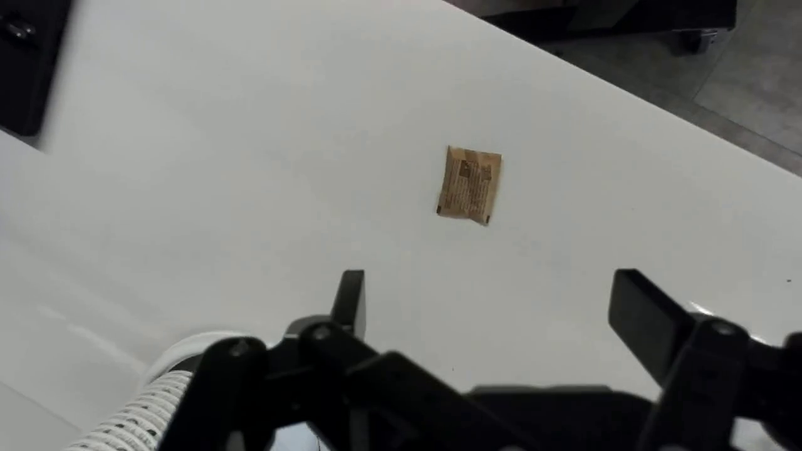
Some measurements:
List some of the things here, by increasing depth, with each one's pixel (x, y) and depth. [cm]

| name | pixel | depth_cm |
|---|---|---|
| white ribbed hose | [140, 425] | 39.4 |
| brown paper packet | [471, 178] | 41.2 |
| black plastic object | [32, 31] | 44.5 |

